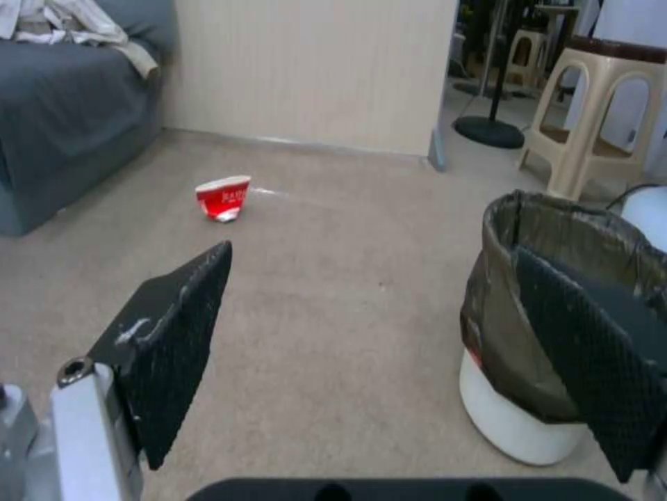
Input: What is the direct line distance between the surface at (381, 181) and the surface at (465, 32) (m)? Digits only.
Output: 2.782
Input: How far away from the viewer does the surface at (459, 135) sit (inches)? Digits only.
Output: 73.9
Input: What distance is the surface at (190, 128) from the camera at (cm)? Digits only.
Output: 142.4
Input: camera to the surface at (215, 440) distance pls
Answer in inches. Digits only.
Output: 18.4
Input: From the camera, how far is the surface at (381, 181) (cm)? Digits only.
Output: 126.7
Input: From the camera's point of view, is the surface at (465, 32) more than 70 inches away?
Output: Yes
